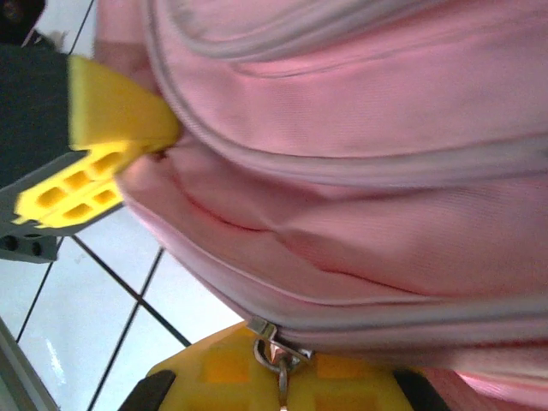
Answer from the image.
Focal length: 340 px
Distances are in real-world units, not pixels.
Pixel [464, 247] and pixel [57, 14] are 15.8 in apart.
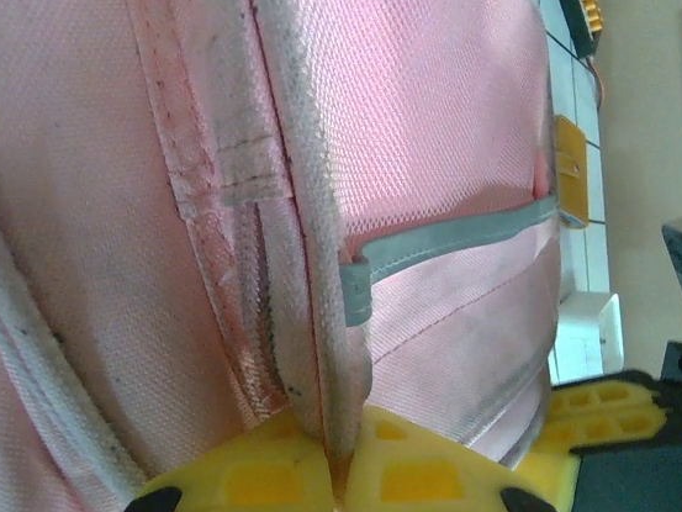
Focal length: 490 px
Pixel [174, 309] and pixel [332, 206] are 1.7 in apart.
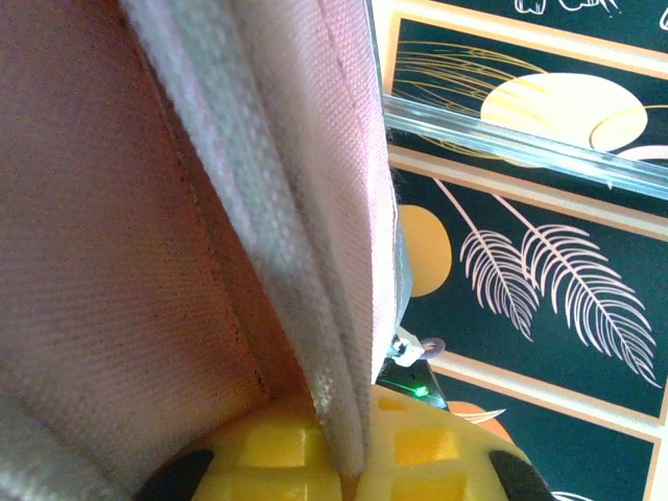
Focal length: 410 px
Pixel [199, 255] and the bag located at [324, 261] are 1.1 in apart.
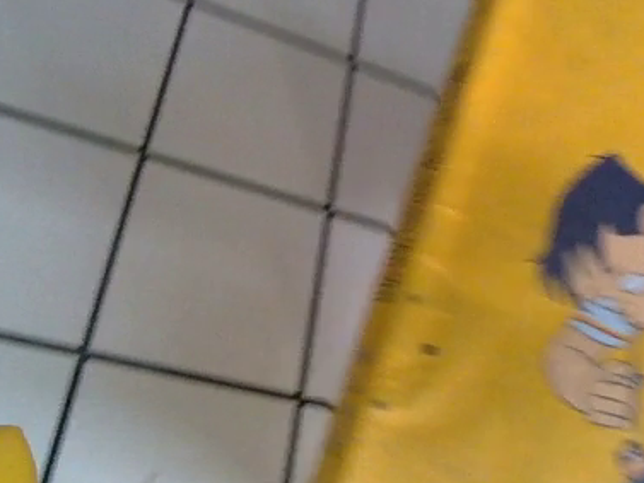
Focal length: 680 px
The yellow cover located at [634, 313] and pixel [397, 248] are 2.2 in apart.
